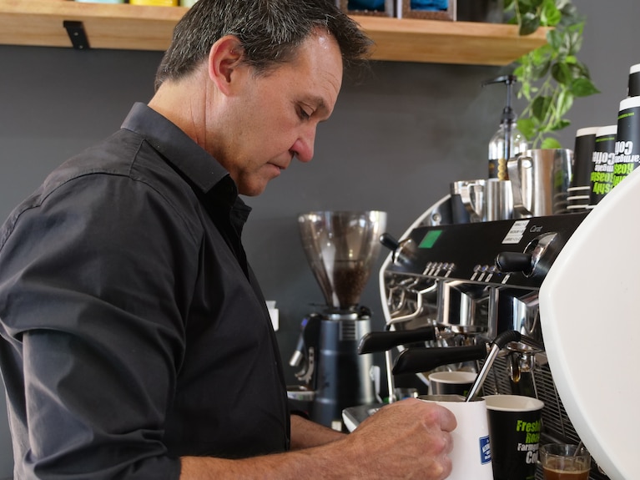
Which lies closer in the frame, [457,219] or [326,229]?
[457,219]

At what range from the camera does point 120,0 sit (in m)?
1.59

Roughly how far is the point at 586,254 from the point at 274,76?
46 cm

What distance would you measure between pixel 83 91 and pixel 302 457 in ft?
4.48

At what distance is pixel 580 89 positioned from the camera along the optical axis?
1836mm

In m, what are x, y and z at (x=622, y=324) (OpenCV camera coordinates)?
(0.28, 0.08, 0.66)

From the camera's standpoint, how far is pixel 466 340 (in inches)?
39.3

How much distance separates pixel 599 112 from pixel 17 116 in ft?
5.19

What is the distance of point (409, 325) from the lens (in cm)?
128

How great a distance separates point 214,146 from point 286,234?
0.98 metres

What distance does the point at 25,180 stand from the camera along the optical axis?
177 cm

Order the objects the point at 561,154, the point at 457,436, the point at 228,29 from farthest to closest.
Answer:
the point at 561,154
the point at 228,29
the point at 457,436

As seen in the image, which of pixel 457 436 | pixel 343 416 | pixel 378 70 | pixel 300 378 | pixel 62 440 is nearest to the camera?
pixel 62 440

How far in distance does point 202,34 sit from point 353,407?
2.58 ft

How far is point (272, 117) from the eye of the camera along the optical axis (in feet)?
3.06

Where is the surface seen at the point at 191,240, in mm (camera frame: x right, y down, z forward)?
(-131, 1, 721)

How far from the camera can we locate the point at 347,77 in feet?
6.29

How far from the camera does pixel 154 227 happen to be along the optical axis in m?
0.67

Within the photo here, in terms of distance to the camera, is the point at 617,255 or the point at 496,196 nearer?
the point at 617,255

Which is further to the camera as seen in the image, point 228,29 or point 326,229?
point 326,229

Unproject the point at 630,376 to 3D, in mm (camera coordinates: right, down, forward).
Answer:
(284, 124, 656)

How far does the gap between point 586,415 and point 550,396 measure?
1.01 ft

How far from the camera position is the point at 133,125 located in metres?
0.88
